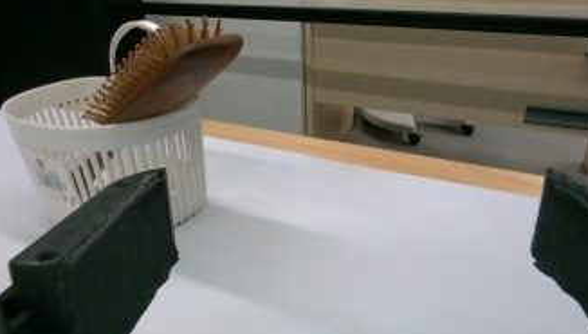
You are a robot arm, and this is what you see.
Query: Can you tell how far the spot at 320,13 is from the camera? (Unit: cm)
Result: 109.9 cm
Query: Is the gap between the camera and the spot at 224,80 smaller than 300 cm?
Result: Yes
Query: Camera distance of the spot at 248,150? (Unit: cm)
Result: 47.2 cm
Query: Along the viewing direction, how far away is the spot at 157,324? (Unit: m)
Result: 0.245 m
